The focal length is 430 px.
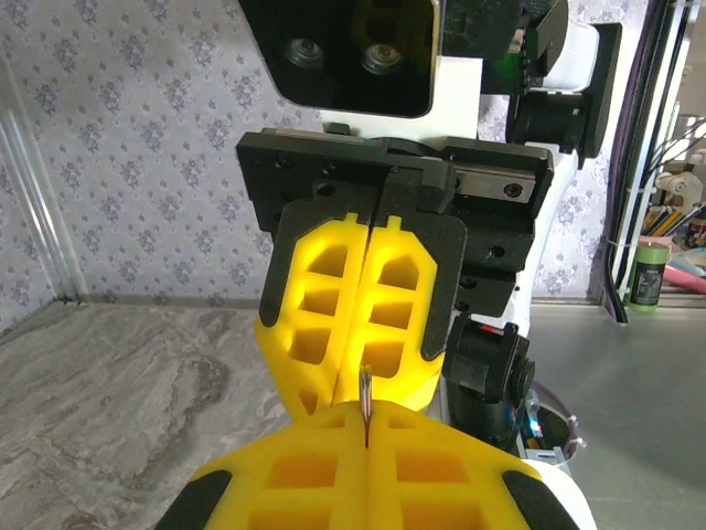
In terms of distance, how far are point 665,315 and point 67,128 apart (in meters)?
1.060

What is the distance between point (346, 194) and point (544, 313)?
678 mm

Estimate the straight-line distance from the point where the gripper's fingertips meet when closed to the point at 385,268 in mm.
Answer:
45

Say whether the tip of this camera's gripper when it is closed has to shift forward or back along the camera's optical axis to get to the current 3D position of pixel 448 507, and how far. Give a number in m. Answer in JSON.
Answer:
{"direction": "back", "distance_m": 0.035}

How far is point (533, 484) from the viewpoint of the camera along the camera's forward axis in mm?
60

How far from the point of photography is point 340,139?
0.469 ft

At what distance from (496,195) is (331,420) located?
0.314ft

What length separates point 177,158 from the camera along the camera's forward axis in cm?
74.7

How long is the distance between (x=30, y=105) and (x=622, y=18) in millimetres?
938

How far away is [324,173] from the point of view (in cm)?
13.8

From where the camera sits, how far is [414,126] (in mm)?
153

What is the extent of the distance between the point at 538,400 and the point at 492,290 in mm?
447

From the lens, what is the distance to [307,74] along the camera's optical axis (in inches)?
4.23

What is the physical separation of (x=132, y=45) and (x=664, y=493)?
2.974ft

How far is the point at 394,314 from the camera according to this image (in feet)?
0.383

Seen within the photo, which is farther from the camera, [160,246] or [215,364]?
[160,246]

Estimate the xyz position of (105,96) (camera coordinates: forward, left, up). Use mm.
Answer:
(715, 422, 282)

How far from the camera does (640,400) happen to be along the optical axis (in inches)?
20.99

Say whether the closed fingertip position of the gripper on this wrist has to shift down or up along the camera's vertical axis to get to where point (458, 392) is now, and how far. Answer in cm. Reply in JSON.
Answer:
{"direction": "down", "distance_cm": 10.1}

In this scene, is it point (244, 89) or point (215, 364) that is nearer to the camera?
point (215, 364)

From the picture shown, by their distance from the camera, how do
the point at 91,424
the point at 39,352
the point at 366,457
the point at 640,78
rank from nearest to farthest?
the point at 366,457 < the point at 91,424 < the point at 640,78 < the point at 39,352

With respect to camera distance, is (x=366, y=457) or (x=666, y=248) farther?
(x=666, y=248)

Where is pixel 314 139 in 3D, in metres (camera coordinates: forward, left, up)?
(0.140, 0.014, 0.041)

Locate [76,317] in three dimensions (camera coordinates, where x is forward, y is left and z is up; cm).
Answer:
(76.0, 50.0, -9.2)

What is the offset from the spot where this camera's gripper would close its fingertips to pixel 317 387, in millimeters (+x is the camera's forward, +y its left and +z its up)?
(16, 12, 5)

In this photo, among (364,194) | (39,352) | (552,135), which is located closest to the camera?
(364,194)

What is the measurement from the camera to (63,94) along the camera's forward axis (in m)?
0.720
